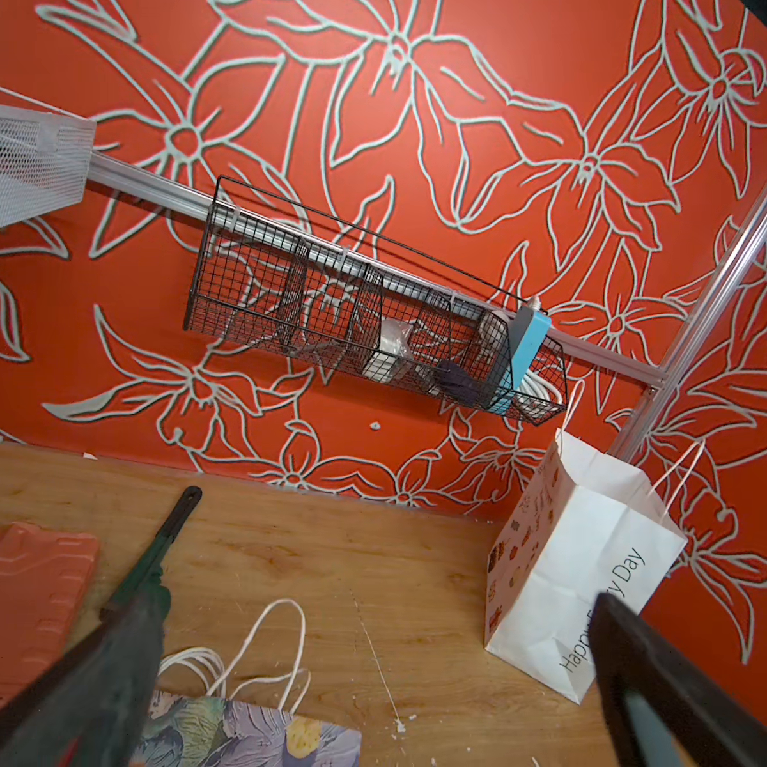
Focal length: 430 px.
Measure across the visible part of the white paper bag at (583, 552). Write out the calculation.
True size: about 34.1 cm
Endpoints: (517, 668), (634, 466)
Size in the image = sqrt((634 - 517)^2 + (668 - 466)^2) = 233 px
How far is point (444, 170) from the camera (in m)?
0.636
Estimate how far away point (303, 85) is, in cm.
54.1
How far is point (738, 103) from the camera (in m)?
0.739
